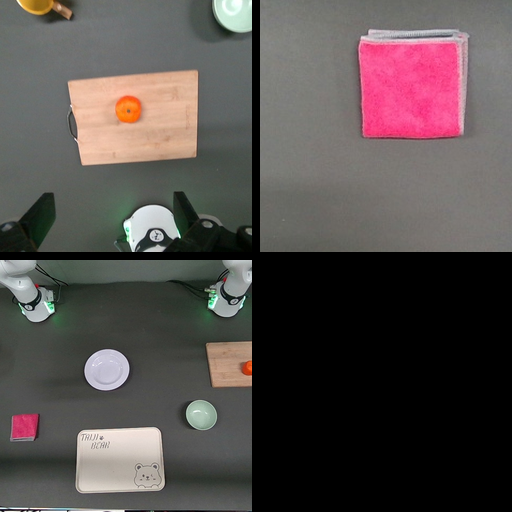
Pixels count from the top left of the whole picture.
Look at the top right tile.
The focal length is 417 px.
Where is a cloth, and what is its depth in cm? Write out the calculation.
Location: (413, 86)
Endpoints: (413, 30), (413, 138)
Apparent size = 138 − 30 = 108 px
Actual size ≈ 12.4 cm
Depth = focal length × actual size ÷ apparent size = 417 × 12.4 ÷ 108 = 47.9 cm
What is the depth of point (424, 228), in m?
0.53
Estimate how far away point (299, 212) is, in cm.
53.6
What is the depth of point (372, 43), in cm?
47.2
